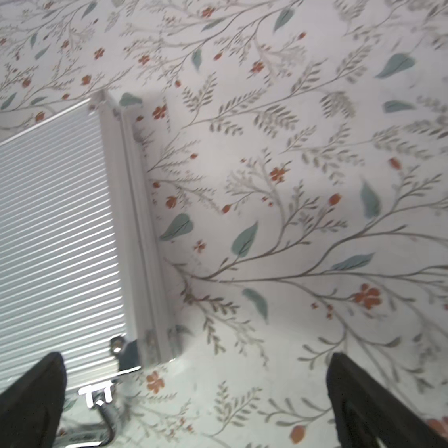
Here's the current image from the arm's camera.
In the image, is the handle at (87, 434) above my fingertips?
no

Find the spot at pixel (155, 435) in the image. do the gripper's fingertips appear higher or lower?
higher

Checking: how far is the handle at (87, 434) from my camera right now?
205 millimetres

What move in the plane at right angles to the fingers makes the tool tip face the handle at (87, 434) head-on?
85 millimetres to the left / 142 millimetres down

